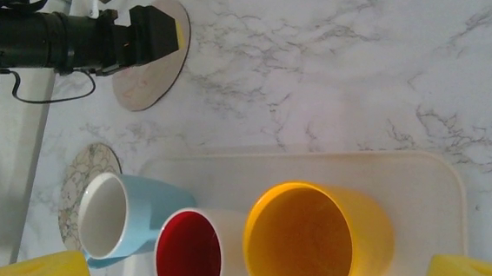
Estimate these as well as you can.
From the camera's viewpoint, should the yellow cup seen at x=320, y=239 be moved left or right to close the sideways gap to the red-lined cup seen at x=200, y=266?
Left.
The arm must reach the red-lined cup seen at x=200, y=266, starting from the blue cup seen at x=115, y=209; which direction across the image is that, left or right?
Right.
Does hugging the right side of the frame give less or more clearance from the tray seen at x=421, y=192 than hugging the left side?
Less.
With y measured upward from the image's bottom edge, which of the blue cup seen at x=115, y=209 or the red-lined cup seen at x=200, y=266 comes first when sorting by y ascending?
The red-lined cup.
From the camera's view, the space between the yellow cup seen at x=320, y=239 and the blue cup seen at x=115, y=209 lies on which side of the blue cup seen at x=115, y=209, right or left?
Right.
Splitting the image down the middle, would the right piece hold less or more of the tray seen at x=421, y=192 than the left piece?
More.
